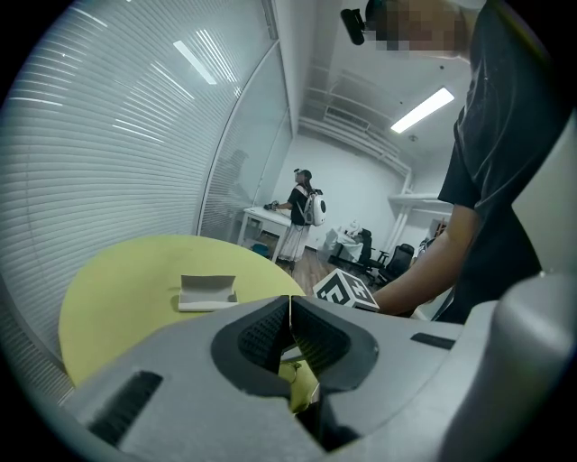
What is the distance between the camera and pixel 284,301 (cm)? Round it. 10 centimeters.
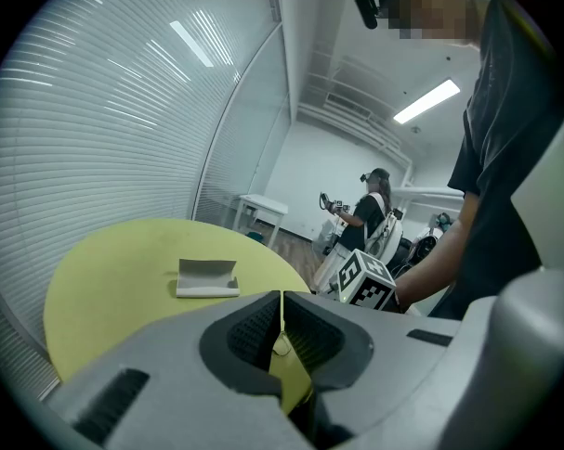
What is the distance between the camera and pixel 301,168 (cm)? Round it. 281 centimeters.
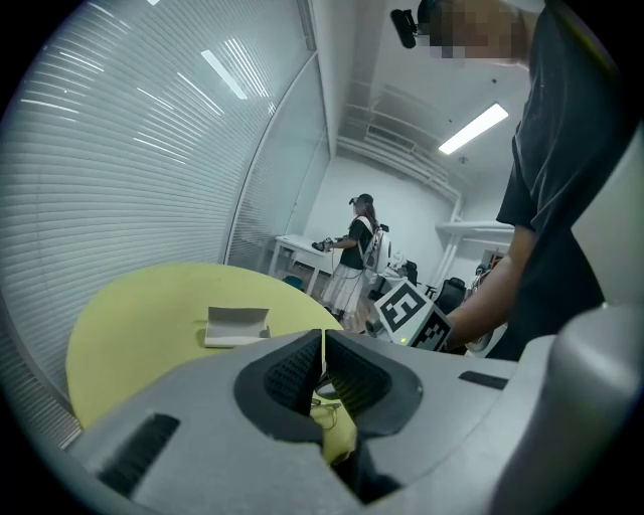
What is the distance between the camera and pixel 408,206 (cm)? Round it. 276 centimeters.
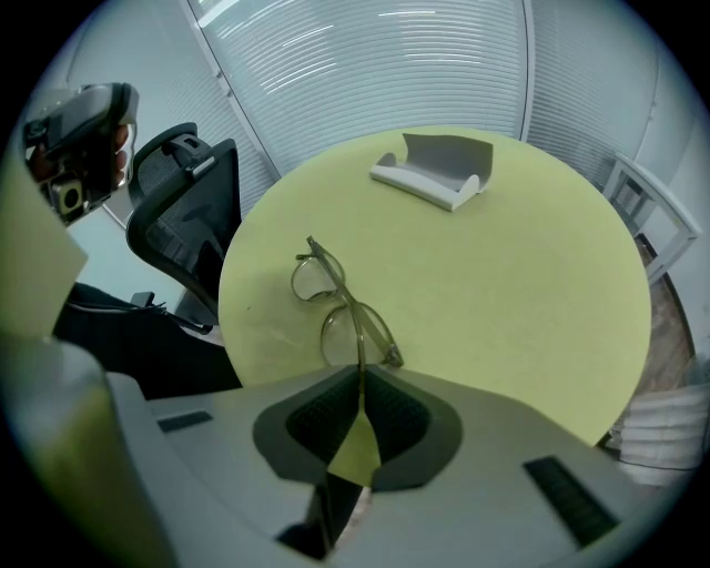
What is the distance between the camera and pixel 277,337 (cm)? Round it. 14 centimeters.
